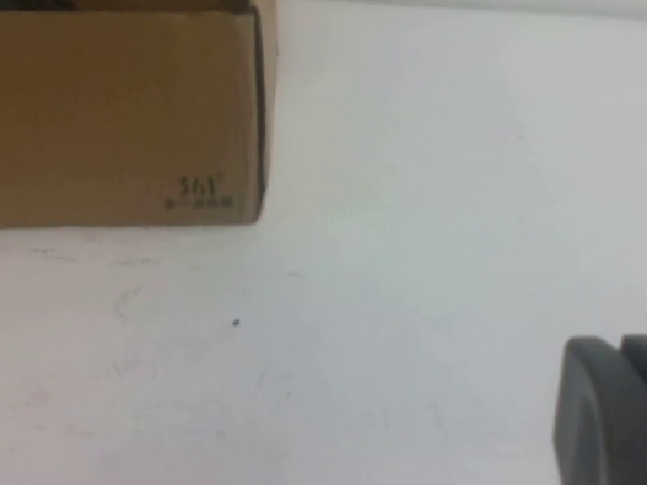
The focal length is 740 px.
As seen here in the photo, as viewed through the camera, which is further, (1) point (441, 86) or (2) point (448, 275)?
(1) point (441, 86)

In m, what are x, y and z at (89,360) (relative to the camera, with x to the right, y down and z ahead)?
(-0.106, 0.053, 0.335)

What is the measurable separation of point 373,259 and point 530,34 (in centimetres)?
37.5

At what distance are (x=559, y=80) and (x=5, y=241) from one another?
1.417 feet

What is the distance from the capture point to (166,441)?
30.0cm

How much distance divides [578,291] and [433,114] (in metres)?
0.207

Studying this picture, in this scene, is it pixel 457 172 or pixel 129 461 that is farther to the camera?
pixel 457 172

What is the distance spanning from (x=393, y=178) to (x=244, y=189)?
4.38 inches

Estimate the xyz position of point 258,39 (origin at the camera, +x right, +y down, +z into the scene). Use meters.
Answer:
(-0.031, -0.096, 0.353)

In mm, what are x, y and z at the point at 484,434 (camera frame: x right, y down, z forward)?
(67, 80, 306)

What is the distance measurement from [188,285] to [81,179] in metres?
0.083

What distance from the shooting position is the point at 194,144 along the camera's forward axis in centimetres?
38.3

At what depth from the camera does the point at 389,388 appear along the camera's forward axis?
325mm

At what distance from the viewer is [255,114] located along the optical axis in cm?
37.6

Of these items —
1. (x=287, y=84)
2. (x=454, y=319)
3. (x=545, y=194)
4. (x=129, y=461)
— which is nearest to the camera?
(x=129, y=461)

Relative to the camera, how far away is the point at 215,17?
34.1 cm

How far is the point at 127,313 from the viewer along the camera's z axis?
36.1 centimetres

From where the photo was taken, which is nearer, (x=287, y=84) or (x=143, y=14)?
(x=143, y=14)

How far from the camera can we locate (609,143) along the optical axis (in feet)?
1.697

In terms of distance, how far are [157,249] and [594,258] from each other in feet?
0.787

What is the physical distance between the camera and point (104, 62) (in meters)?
0.353

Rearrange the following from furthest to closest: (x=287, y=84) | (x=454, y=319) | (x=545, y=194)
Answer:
(x=287, y=84)
(x=545, y=194)
(x=454, y=319)

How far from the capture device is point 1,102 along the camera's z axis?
36.5cm
